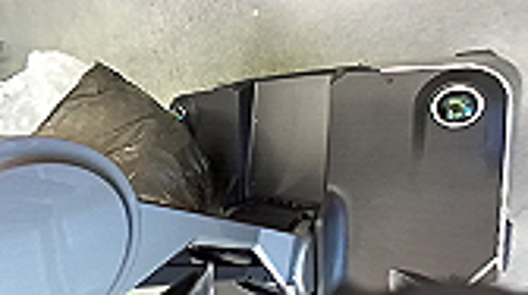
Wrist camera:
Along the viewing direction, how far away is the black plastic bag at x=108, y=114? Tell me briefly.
The depth of the black plastic bag at x=108, y=114 is 16.7 in.

